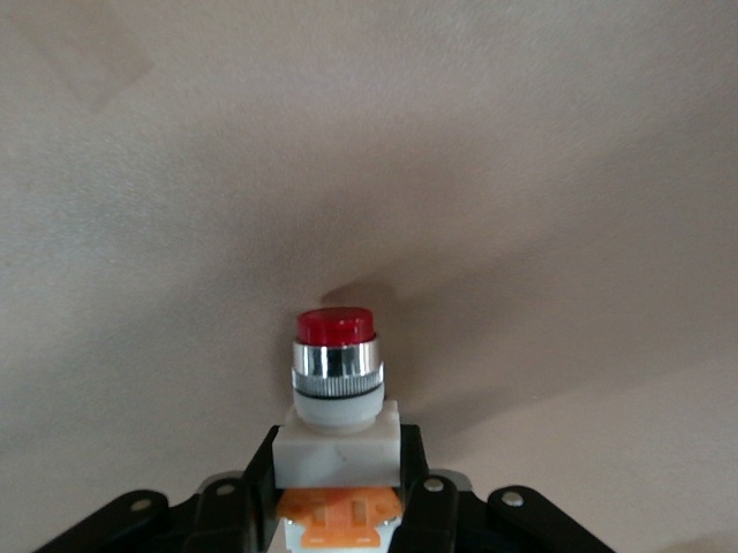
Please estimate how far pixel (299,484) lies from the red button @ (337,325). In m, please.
approx. 0.050 meters
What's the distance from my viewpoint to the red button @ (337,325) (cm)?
approx. 12.6 centimeters
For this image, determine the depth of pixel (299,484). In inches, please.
approx. 5.3 inches
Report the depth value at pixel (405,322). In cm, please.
approx. 14.4 centimeters
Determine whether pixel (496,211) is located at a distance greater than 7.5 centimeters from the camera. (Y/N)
Y
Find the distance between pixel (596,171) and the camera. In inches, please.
approx. 4.9 inches
